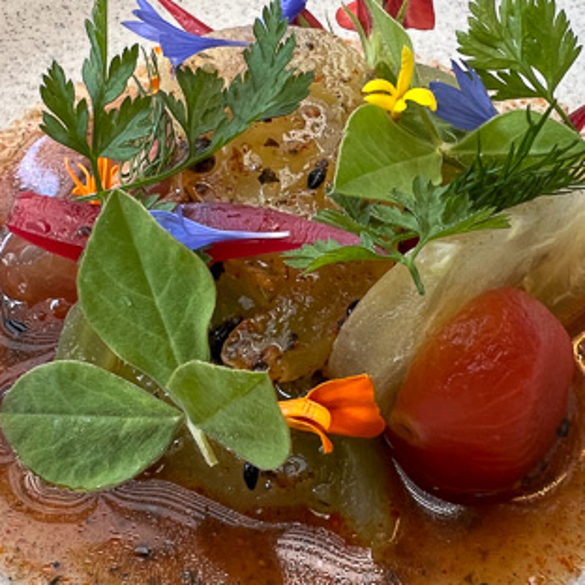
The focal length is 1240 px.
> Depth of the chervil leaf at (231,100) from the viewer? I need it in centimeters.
Roughly 15.9 cm from the viewpoint.
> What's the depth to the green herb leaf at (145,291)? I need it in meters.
0.148 m or so.
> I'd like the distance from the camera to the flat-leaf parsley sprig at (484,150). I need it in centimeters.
I'd say 15.8 cm.
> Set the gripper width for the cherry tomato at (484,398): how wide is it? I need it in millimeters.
It measures about 28 mm.
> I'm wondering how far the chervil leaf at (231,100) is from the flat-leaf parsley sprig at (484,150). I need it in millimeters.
It comes to 33 mm.
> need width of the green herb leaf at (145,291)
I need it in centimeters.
Approximately 1.5 cm.
